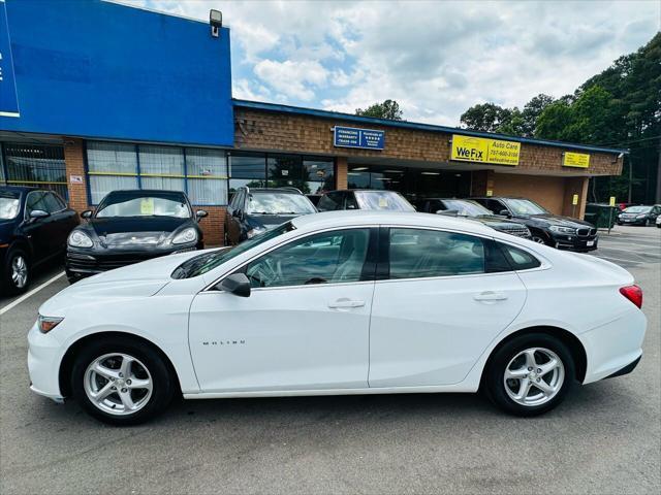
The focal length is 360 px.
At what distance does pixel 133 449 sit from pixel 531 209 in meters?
12.3

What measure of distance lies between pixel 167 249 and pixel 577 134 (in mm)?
55645

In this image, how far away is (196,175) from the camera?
1159cm

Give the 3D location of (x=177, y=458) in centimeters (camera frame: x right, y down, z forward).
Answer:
(-99, 136, 229)

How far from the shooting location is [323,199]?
32.8ft

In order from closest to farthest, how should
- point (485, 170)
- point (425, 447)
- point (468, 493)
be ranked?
point (468, 493)
point (425, 447)
point (485, 170)

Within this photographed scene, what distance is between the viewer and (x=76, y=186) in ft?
33.8

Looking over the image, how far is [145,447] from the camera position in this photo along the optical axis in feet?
7.85

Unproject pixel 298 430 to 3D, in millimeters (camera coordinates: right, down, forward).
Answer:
(-229, 1333, 2588)

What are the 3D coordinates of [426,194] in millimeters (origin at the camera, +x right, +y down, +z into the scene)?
(5637, -3138, 21000)

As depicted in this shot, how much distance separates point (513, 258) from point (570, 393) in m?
1.47

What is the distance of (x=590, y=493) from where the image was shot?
2.08 metres

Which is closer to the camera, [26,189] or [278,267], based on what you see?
[278,267]

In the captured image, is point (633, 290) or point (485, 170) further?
point (485, 170)

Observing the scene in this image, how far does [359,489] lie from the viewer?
207cm

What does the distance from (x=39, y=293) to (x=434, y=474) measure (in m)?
6.57

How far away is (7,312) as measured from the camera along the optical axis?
4922mm

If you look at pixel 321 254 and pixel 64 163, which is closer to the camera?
pixel 321 254

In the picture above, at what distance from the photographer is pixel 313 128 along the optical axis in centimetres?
1215

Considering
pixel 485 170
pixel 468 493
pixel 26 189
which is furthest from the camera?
pixel 485 170

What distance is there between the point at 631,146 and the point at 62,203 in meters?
65.9

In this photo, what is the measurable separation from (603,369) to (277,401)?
2.60m

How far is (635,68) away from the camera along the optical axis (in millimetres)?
48719
